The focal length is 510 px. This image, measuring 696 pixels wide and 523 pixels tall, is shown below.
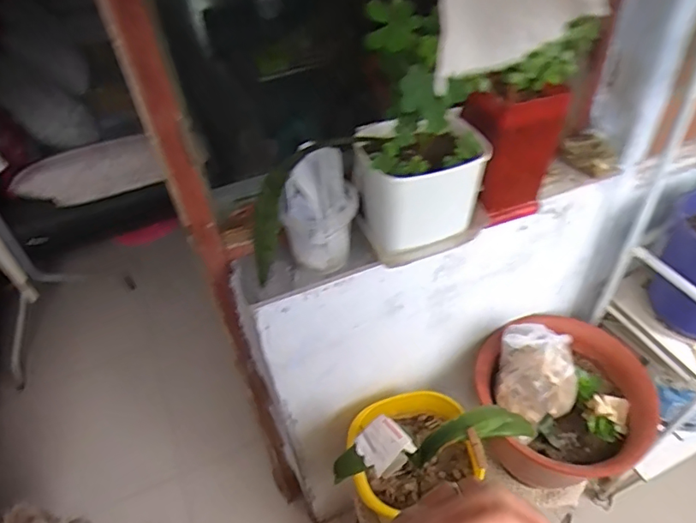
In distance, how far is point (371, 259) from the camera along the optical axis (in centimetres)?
77.4

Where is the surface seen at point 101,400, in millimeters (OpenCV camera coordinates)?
(-806, 455, 1674)

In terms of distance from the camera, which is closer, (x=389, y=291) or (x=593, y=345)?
(x=389, y=291)

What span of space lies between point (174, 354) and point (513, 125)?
1.448 metres

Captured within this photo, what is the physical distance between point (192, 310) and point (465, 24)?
1.655 meters

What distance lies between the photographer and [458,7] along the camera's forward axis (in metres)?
0.313

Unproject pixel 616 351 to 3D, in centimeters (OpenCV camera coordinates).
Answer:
(54.2, 18.2, 103.1)

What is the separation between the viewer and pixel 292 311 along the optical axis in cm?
77.0

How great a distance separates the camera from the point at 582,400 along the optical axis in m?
0.996

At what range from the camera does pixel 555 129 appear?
2.293ft

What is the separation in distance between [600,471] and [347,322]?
518 millimetres

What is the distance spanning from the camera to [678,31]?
30.22 inches

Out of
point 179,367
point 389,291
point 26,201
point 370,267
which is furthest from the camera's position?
point 179,367

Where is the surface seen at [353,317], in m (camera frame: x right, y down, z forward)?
(0.010, 0.093, 0.848)

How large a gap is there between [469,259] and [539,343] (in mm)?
197

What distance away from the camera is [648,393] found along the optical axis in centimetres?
97.5

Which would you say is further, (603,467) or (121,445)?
(121,445)

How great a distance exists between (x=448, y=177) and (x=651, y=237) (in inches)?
24.22

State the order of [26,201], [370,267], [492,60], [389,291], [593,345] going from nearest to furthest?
[492,60] < [370,267] < [389,291] < [593,345] < [26,201]

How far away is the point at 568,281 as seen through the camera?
108.8cm

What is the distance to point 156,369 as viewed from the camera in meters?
1.737

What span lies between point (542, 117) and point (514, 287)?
0.413 meters

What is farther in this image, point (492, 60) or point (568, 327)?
point (568, 327)
